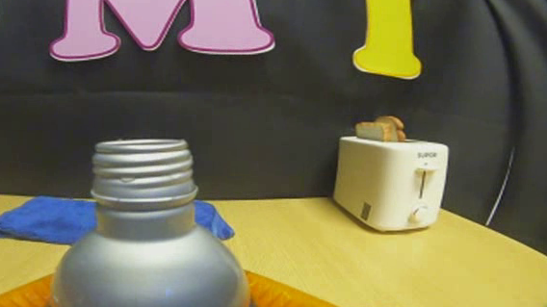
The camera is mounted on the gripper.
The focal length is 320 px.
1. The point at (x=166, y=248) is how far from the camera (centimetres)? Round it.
8 centimetres.
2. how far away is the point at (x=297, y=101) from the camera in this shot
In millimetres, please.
604 millimetres.
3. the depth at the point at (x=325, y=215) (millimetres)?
553 millimetres.
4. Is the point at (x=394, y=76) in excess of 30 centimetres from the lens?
Yes.
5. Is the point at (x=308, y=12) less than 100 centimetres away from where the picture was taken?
Yes.
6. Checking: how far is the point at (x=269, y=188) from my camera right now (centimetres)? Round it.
63 centimetres.
